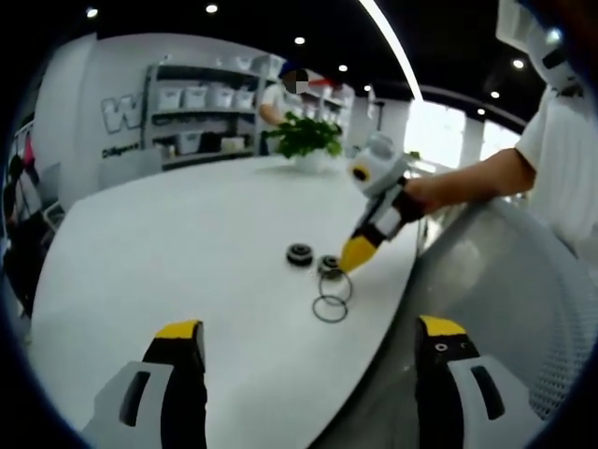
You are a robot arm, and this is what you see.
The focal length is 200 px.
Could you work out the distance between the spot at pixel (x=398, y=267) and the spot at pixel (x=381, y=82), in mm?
The spot at pixel (x=398, y=267) and the spot at pixel (x=381, y=82) sit about 5302 mm from each other.
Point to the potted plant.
(x=305, y=139)
